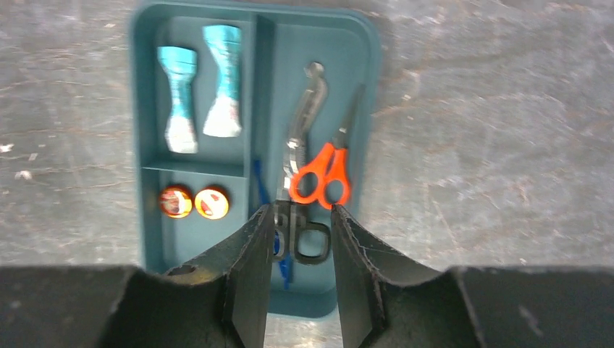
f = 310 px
the orange lid at (211, 203) grasp width = 1.0 in
lens-to-orange lid at (211, 203) distance = 9.4 in
range the orange lid at (211, 203) to the scissors at (333, 152) = 3.9 in
estimated depth of the scissors at (333, 152) = 8.9 in
